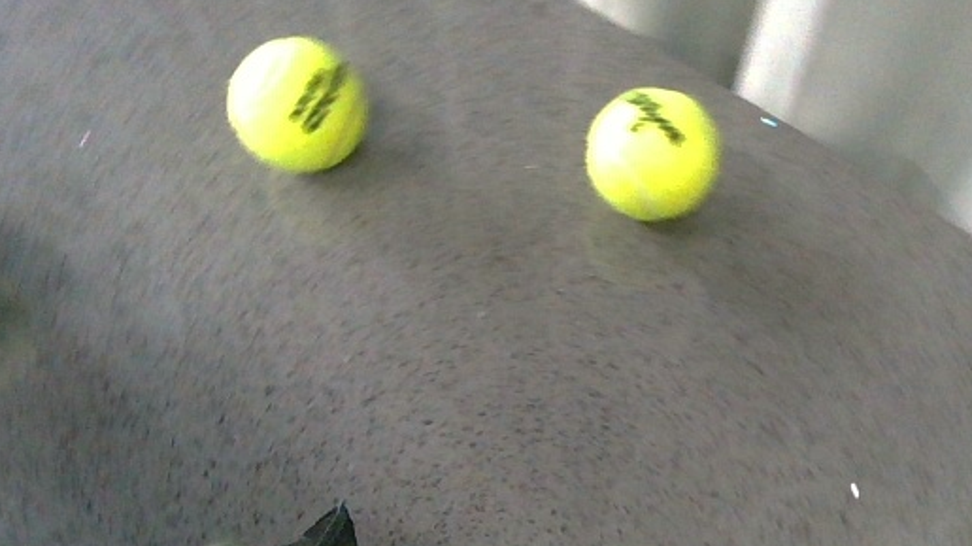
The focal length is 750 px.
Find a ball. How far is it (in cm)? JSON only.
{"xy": [297, 99], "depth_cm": 38.2}
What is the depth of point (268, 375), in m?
0.36
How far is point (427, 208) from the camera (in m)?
0.43
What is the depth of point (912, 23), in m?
0.41
